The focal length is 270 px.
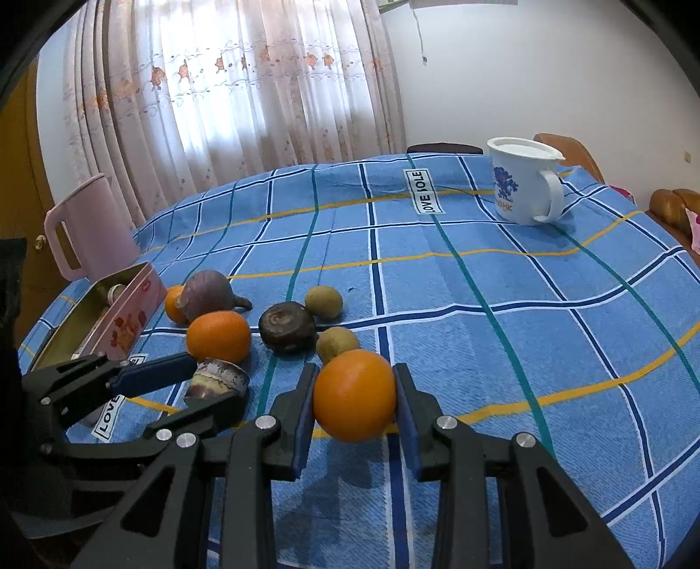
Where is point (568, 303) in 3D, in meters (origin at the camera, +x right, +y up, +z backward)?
(0.173, -0.001, -0.164)

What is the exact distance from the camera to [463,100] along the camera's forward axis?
1677mm

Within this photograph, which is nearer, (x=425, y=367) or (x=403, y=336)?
(x=425, y=367)

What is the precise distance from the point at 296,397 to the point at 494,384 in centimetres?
10.4

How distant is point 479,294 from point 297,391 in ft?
0.504

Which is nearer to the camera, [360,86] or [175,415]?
[175,415]

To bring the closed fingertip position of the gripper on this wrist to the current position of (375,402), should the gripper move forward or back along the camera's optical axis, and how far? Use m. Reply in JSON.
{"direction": "back", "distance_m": 0.037}

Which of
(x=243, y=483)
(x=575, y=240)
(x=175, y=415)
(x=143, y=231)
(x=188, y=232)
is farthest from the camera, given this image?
(x=143, y=231)

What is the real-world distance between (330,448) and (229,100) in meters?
1.467

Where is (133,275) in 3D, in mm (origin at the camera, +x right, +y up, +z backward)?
(-291, 35, -267)

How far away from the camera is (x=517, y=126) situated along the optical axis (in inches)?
61.41

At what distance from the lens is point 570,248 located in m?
0.217

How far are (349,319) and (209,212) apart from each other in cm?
38.4

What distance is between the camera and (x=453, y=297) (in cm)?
18.9

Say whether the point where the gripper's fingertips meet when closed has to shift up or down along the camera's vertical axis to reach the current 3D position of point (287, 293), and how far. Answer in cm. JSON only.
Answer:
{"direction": "up", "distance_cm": 4.3}

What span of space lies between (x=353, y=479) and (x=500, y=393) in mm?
87

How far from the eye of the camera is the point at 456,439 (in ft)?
0.222

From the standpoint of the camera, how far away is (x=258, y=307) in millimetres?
223

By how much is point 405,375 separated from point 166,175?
1.267 meters

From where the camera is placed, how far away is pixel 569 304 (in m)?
0.163

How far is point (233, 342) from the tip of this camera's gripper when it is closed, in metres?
0.082

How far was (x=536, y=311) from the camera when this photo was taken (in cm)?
16.3

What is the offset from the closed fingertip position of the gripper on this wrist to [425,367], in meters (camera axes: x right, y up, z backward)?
(0.041, -0.001, -0.018)

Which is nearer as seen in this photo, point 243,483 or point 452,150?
point 243,483

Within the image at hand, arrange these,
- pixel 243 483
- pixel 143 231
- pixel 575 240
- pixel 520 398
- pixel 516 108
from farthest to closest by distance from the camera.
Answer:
pixel 516 108
pixel 143 231
pixel 575 240
pixel 520 398
pixel 243 483

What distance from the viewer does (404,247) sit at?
0.851 ft

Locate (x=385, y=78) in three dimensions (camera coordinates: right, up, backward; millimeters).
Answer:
(274, 1893, -1683)
